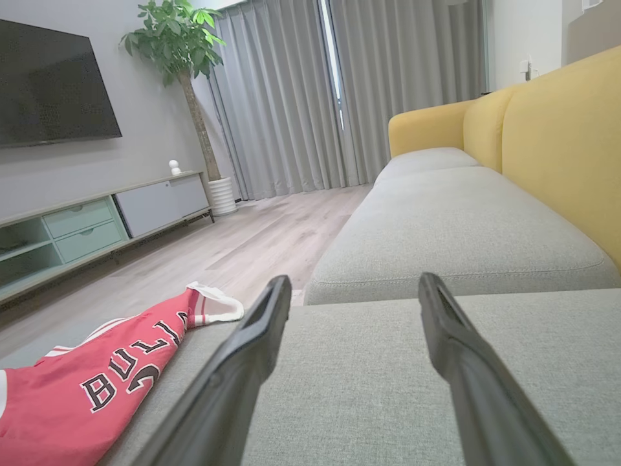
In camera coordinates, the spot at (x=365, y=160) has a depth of 12 feet.
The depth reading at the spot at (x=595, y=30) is 4 feet.
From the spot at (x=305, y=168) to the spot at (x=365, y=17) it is 5 feet.
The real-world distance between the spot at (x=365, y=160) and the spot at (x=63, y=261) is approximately 9 feet.
